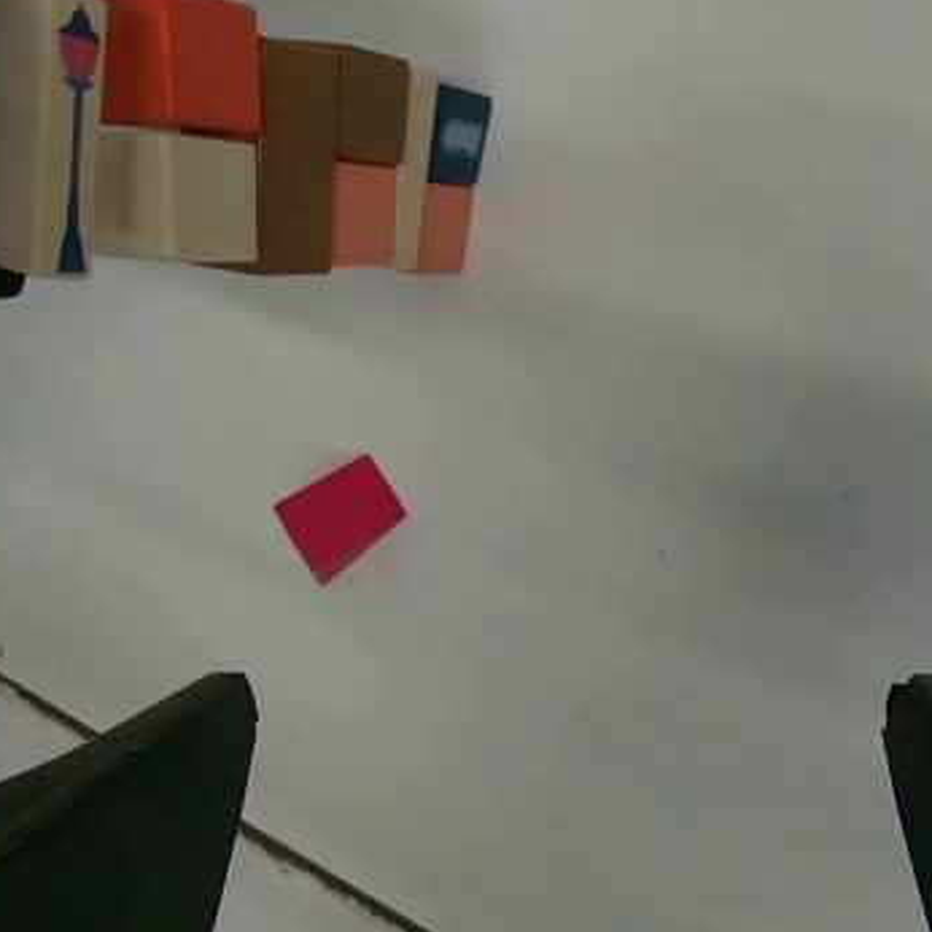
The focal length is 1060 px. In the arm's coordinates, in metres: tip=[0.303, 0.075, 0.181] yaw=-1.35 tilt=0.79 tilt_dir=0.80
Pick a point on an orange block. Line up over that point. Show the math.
Orange block: at (181, 44)
Where the gripper would land: (888, 486)
Offset right in the image ~ -0.136 m
Offset up in the image ~ 0.114 m
Image right, in the arm's axes = (cos(yaw), sin(yaw)) = (cos(-1.35), sin(-1.35)) = (0.219, -0.976)
Image up, in the arm's axes = (-sin(yaw), cos(yaw)) = (0.976, 0.219)
Move = offset right * image right + offset up * image up = -0.136 * (0.219, -0.976) + 0.114 * (0.976, 0.219) = (0.081, 0.158) m
Target = tip + move = (0.303, 0.075) + (0.081, 0.158) = (0.384, 0.233) m
Distance to move = sqrt(0.081**2 + 0.158**2) = 0.178 m
Lined up to begin with (within 0.02 m)? 0.178 >= 0.02, so no
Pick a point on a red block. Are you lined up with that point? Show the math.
Red block: at (338, 515)
Where the gripper would land: (888, 486)
Offset right in the image ~ -0.201 m
Offset up in the image ~ -0.023 m
Image right, in the arm's axes = (cos(yaw), sin(yaw)) = (cos(-1.35), sin(-1.35)) = (0.219, -0.976)
Image up, in the arm's axes = (-sin(yaw), cos(yaw)) = (0.976, 0.219)
Move = offset right * image right + offset up * image up = -0.201 * (0.219, -0.976) + (-0.023) * (0.976, 0.219) = (-0.066, 0.191) m
Target = tip + move = (0.303, 0.075) + (-0.066, 0.191) = (0.237, 0.266) m
Distance to move = sqrt((-0.066)**2 + 0.191**2) = 0.202 m
Lined up (within 0.02 m)? 0.202 >= 0.02, so no
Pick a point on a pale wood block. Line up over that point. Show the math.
Pale wood block: at (33, 36)
Where the gripper would land: (888, 486)
Offset right in the image ~ -0.140 m
Offset up in the image ~ 0.109 m
Image right, in the arm's axes = (cos(yaw), sin(yaw)) = (cos(-1.35), sin(-1.35)) = (0.219, -0.976)
Image up, in the arm's axes = (-sin(yaw), cos(yaw)) = (0.976, 0.219)
Move = offset right * image right + offset up * image up = -0.140 * (0.219, -0.976) + 0.109 * (0.976, 0.219) = (0.076, 0.161) m
Target = tip + move = (0.303, 0.075) + (0.076, 0.161) = (0.379, 0.236) m
Distance to move = sqrt(0.076**2 + 0.161**2) = 0.178 m
Lined up to begin with (within 0.02 m)? 0.178 >= 0.02, so no
